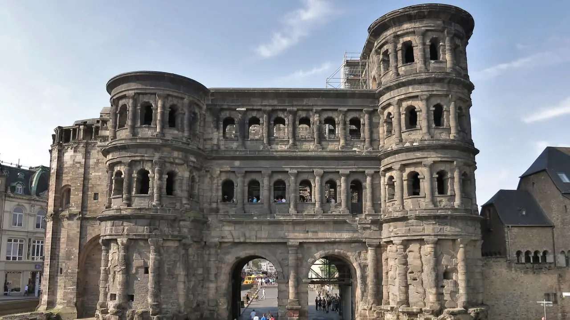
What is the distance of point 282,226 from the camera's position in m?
32.1

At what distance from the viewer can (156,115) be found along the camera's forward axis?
30.9 m

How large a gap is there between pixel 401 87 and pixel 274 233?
12.4 m

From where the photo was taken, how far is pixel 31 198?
5638 centimetres

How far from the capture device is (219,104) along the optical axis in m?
33.8

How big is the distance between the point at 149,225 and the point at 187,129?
6.53 m

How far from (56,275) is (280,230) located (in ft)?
59.7

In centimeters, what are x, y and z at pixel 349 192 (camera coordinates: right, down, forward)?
(427, 217, 3266)

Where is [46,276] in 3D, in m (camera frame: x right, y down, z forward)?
(-18.04, 8.83, 37.19)

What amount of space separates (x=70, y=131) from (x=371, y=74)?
23.9 meters

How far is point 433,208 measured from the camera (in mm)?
29125

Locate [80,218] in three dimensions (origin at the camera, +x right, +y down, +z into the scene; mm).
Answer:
(-15371, 4399, 37000)

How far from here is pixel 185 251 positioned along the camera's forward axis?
30594 mm

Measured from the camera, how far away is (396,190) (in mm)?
30594

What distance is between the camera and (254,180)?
33.3 metres

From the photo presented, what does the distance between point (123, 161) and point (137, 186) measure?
70.8 inches

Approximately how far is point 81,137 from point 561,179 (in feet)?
122

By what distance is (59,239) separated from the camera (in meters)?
37.6
